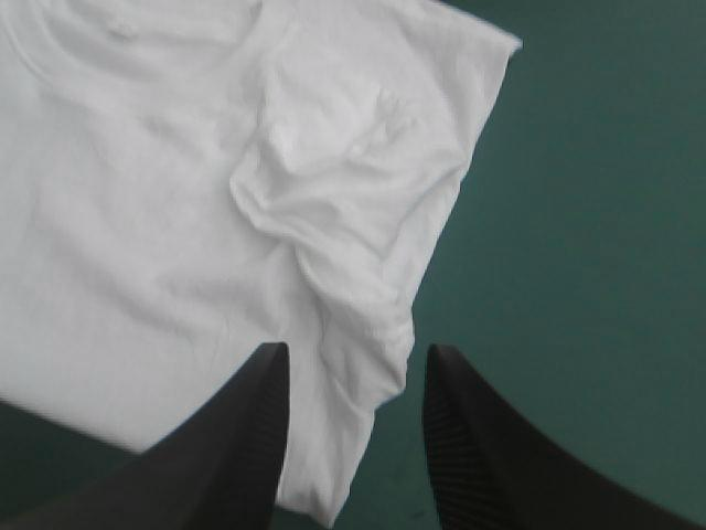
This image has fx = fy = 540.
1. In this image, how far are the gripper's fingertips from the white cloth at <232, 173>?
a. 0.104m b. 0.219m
b. 0.219m
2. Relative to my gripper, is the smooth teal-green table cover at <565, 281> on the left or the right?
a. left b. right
b. right
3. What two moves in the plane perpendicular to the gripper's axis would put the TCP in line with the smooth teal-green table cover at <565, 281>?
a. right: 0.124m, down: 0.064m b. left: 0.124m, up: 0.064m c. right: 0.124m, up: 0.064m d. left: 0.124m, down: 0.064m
a. right: 0.124m, down: 0.064m
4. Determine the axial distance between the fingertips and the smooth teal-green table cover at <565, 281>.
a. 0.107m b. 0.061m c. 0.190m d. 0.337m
c. 0.190m
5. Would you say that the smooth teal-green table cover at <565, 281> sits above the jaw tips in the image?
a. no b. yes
b. yes
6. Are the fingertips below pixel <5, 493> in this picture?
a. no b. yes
a. no
